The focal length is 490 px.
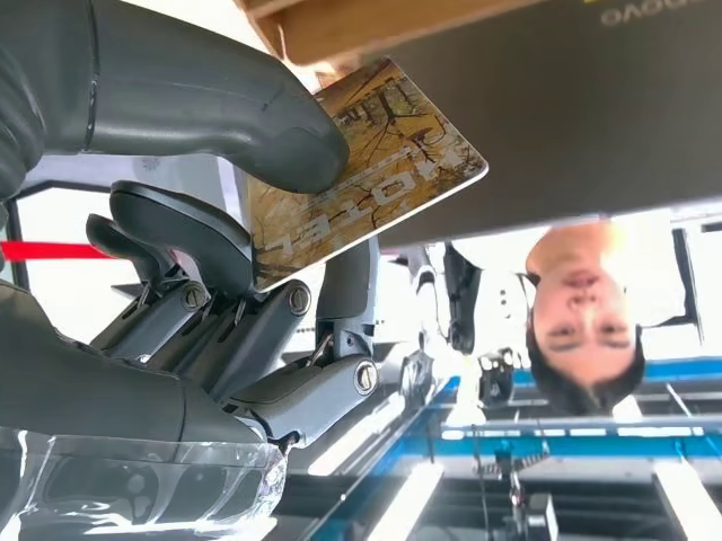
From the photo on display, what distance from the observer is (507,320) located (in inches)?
82.57

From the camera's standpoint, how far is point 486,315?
6.829 feet

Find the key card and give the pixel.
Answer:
[364, 170]

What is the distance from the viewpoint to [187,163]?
1.493 metres

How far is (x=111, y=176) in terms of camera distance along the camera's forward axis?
3.320m
